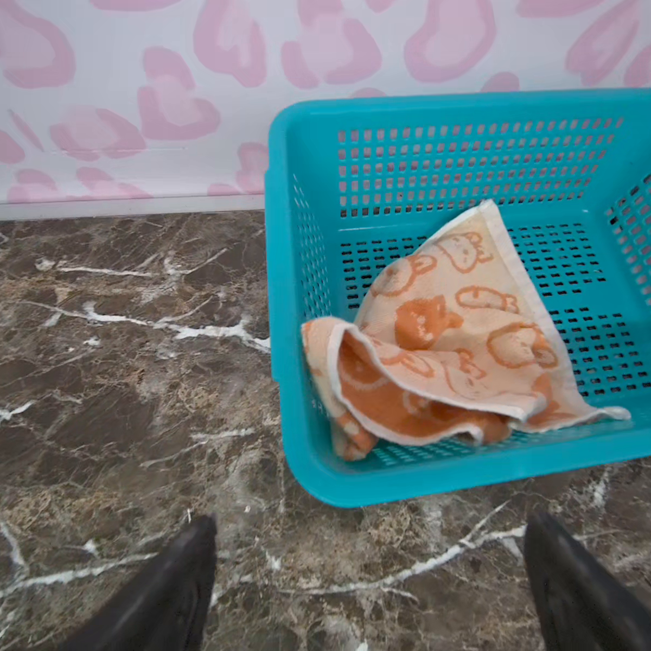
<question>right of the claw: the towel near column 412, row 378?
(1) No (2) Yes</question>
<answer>2</answer>
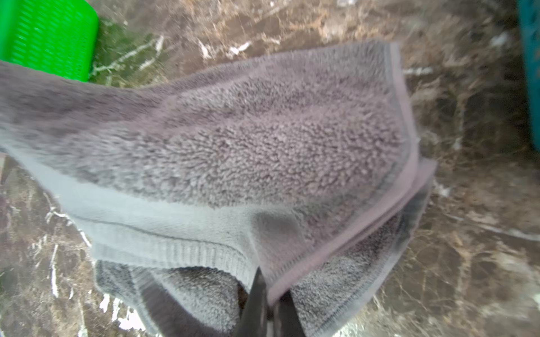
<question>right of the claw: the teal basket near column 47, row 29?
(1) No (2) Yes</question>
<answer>1</answer>
